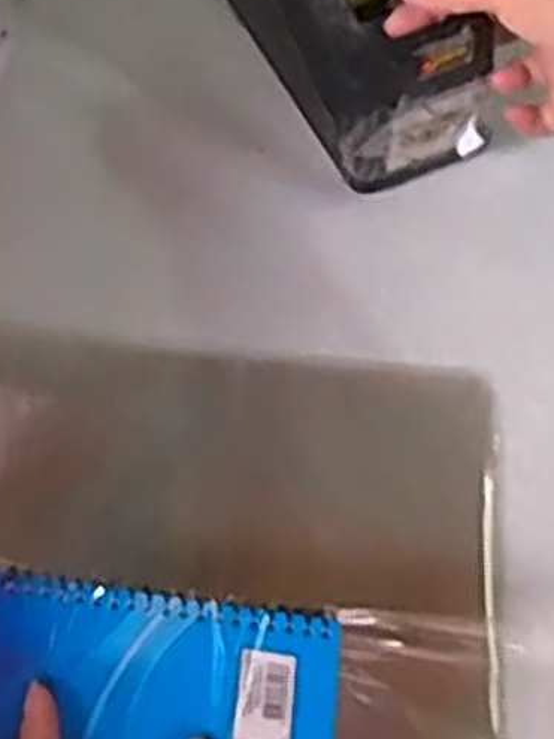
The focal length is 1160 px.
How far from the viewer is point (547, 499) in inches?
20.33

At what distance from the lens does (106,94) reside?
2.000 feet

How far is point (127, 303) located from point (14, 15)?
0.214 m

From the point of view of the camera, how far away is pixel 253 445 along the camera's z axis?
1.687ft

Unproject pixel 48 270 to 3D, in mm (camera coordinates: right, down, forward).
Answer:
(-112, -48, 559)

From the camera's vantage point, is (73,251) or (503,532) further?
(73,251)

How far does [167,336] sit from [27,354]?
0.220ft

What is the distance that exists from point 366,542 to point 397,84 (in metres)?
0.203

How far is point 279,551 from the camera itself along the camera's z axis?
0.501 m

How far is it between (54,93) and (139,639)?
32.0 centimetres

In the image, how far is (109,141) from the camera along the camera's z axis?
59.3 cm

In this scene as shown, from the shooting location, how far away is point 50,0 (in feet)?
2.162

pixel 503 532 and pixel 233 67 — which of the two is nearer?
pixel 503 532

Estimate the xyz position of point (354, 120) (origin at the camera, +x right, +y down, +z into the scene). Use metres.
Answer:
(0.037, -0.119, 0.552)

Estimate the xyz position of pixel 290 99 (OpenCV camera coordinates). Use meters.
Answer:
(0.007, -0.142, 0.606)

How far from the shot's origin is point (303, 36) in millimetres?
560

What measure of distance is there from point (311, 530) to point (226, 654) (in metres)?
0.091

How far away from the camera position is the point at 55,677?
41.2 cm

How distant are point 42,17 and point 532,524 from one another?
15.30 inches

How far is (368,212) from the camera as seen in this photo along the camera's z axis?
57.7 cm
